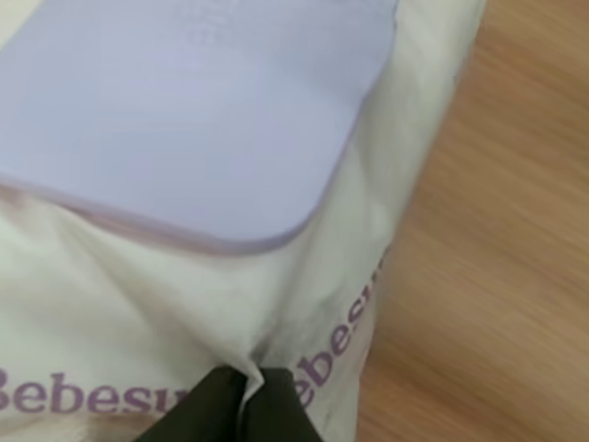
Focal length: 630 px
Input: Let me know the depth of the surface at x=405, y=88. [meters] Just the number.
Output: 0.159
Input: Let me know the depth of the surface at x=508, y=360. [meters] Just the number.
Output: 0.196
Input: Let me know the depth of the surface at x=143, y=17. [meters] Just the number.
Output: 0.137
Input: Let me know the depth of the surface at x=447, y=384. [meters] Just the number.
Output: 0.188
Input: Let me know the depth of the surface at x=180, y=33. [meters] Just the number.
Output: 0.136
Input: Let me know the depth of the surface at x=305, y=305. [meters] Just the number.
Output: 0.129
